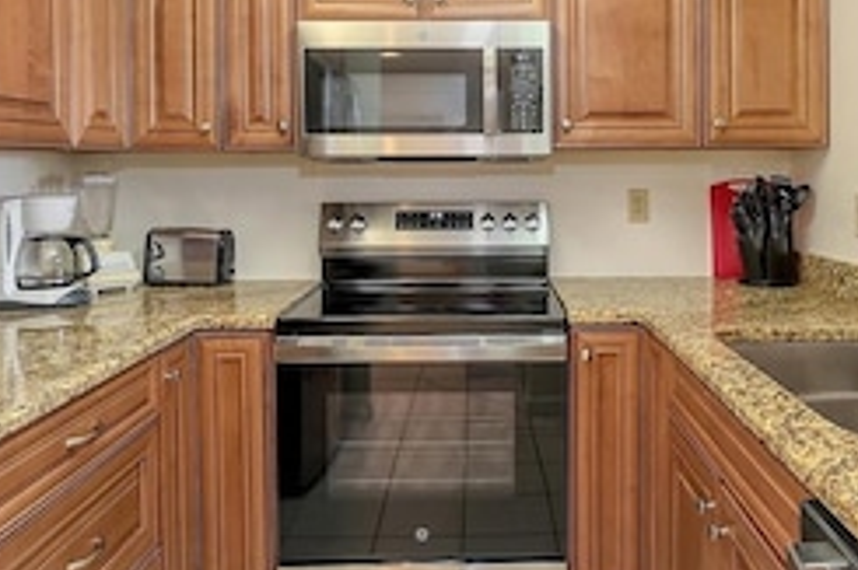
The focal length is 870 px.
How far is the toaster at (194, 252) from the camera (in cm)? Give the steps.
Opposite edges: (142, 256), (235, 256)
Real span ≈ 29.4 cm
Apparent span = 235 - 142 = 93 px
Depth = focal length × real span / apparent span = 870 × 29.4 / 93 = 275.0 cm
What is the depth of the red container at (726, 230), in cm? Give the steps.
Opposite edges: (728, 180), (728, 281)
Real span ≈ 33.3 cm
Apparent span = 281 - 180 = 101 px
Depth = focal length × real span / apparent span = 870 × 33.3 / 101 = 286.8 cm
